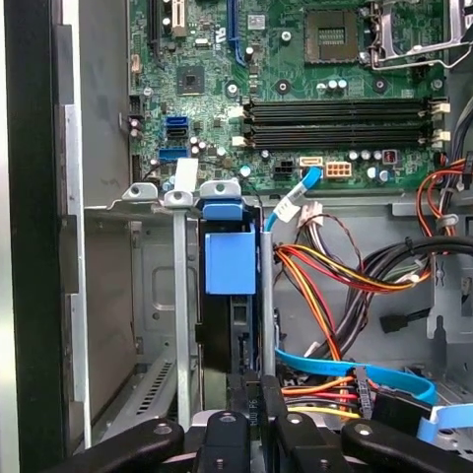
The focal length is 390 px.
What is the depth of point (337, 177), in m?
0.298
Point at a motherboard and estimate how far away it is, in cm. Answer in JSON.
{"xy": [262, 89], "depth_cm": 30.5}
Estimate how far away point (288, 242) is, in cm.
31.5
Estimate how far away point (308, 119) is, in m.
0.299
